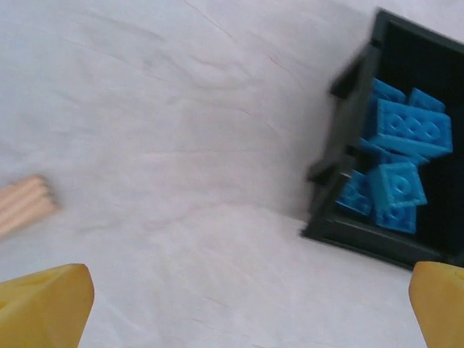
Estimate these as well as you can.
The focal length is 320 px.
**Q: lateral offset of the small tan block from the end effector's fingertips. I need it in centimeters.**
left: 16.1 cm

**Tool tip moves 20 cm along its heading. Still short of the small tan block afterwards?**
no

